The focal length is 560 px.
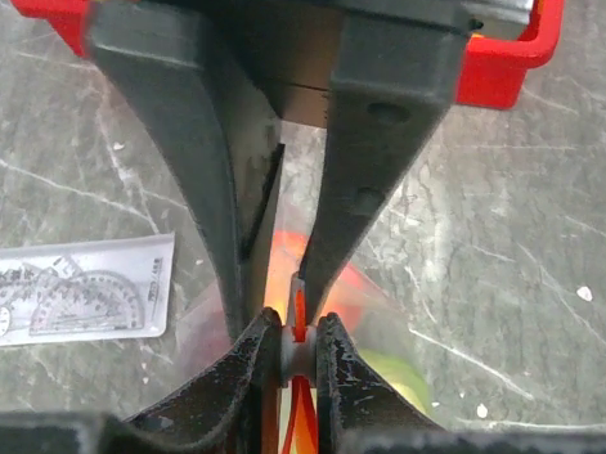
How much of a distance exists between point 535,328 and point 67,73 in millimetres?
466

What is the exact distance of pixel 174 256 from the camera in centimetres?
42.7

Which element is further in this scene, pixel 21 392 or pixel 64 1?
pixel 64 1

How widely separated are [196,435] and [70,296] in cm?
38.7

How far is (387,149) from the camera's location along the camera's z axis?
112 millimetres

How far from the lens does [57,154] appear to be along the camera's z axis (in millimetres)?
493

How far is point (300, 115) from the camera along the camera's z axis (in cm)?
16.5

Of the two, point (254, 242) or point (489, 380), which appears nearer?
point (254, 242)

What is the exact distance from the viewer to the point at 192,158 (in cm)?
13.0

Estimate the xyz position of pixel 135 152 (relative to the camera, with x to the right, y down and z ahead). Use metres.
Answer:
(-0.141, -0.063, 0.480)

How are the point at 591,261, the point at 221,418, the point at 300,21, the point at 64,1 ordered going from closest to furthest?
the point at 221,418, the point at 300,21, the point at 591,261, the point at 64,1

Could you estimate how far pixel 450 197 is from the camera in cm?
41.1

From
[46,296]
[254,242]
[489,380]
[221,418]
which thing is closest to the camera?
[221,418]

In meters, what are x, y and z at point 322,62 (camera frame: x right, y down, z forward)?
(0.004, -0.035, 0.121)

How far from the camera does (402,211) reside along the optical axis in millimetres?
412

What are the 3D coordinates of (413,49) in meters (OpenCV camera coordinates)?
(0.019, -0.030, 0.095)

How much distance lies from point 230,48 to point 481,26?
0.162ft

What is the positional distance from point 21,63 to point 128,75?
0.53m

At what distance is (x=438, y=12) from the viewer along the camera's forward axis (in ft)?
0.31

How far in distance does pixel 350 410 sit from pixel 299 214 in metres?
0.34

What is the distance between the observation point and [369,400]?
0.09m
